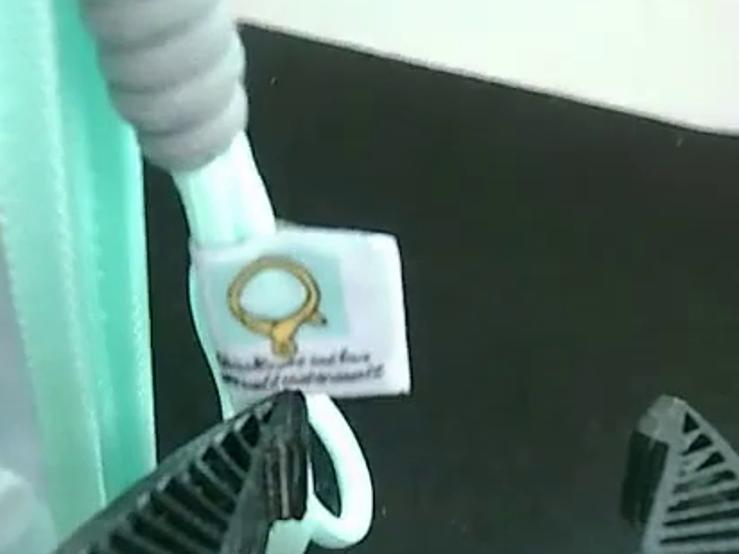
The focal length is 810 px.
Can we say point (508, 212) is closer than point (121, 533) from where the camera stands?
No

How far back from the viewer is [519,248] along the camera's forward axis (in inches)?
12.01

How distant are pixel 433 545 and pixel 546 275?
0.117 metres

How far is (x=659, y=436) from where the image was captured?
4.49 inches

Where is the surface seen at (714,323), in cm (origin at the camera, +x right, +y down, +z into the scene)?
(11.9, 1.6, 28.6)

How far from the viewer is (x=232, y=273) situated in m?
0.115

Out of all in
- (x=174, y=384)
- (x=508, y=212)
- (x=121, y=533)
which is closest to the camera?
(x=121, y=533)

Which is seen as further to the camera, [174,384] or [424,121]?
[424,121]

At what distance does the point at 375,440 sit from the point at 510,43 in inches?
8.30

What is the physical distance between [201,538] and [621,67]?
1.054ft

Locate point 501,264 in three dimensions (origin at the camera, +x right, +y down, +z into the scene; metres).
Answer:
(0.048, -0.005, 0.297)

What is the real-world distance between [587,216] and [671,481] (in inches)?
8.99

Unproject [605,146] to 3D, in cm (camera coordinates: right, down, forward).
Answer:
(10.1, -5.6, 35.6)

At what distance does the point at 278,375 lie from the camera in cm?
12.5

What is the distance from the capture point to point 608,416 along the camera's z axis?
0.253 metres

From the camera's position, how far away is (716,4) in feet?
1.109

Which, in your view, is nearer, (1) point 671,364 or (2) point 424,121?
(1) point 671,364

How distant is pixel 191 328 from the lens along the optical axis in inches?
10.18

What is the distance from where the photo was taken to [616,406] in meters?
0.256

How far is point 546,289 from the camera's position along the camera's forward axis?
290mm

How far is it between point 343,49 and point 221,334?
0.299 m

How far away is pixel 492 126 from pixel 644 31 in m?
0.074

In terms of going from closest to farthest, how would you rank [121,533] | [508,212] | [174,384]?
[121,533] → [174,384] → [508,212]
